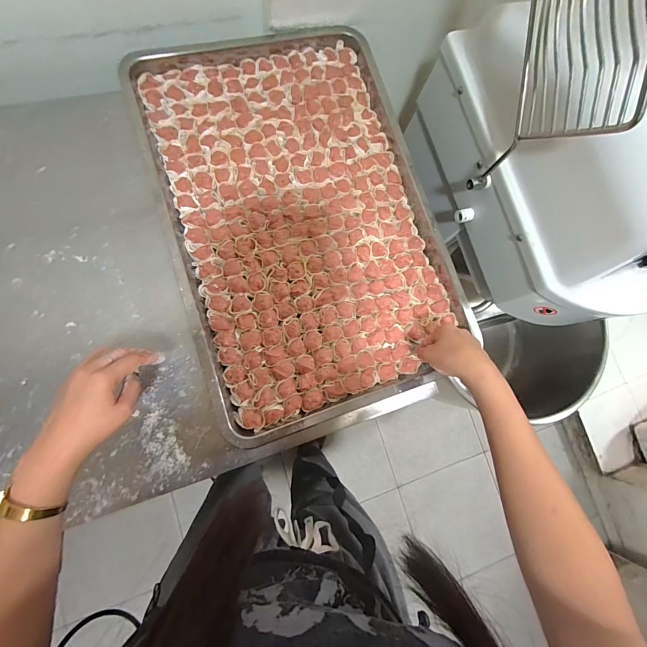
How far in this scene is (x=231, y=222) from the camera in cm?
46.3

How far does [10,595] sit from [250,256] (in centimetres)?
40.1

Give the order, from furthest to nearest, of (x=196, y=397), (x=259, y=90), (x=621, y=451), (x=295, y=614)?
(x=621, y=451), (x=259, y=90), (x=196, y=397), (x=295, y=614)

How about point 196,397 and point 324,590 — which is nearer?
point 324,590

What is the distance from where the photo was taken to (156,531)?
429mm

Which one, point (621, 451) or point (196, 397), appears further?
point (621, 451)

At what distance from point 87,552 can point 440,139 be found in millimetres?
853

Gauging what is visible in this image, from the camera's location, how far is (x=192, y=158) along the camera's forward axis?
1.530 feet

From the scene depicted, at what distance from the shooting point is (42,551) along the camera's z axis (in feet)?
0.91

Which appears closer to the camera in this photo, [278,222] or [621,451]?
[278,222]

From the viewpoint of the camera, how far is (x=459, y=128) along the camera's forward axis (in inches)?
21.95

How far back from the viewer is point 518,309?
1.851 feet

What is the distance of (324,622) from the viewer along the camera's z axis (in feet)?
0.62

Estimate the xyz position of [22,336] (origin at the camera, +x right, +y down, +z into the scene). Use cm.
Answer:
(-40.4, 1.7, 42.6)

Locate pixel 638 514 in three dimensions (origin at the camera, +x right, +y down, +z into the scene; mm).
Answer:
(1158, 702, 1170)

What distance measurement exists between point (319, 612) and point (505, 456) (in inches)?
8.77

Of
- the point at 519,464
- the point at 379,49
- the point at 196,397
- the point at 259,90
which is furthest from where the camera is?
the point at 379,49

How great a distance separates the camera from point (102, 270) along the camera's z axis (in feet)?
1.50

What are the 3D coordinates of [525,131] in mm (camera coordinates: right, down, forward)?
(269, -254, 422)

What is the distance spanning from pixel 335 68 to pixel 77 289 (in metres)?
0.53

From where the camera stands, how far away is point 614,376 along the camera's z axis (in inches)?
53.25

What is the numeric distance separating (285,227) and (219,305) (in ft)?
0.49

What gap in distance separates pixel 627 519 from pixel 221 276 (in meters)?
1.72
